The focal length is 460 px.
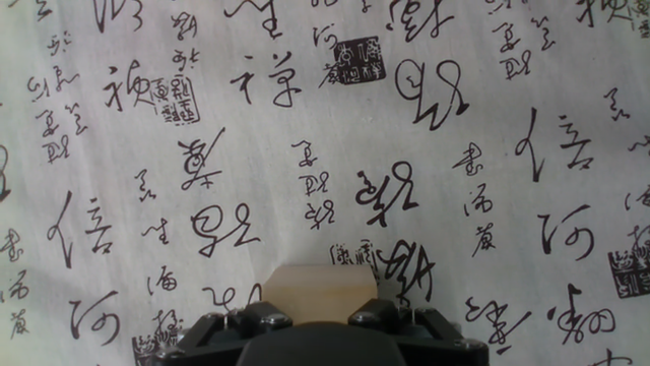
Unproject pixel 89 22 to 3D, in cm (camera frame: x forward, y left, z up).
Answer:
(30.4, 15.7, 10.3)

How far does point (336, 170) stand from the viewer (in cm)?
29.6

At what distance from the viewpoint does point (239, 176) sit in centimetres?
30.0

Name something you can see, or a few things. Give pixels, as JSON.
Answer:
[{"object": "block", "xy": [317, 287]}]

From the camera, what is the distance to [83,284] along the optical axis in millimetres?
305

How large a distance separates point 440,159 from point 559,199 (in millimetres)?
78

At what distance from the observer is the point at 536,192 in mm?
288

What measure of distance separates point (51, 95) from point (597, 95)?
352 mm

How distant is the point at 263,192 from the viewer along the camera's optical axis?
0.30m

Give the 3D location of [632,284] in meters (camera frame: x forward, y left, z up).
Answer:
(0.286, -0.189, -0.065)

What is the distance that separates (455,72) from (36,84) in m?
0.28

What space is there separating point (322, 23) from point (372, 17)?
32 mm

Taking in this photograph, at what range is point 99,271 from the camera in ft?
1.00

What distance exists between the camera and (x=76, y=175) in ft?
1.00

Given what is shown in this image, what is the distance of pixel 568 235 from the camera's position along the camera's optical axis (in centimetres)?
28.9
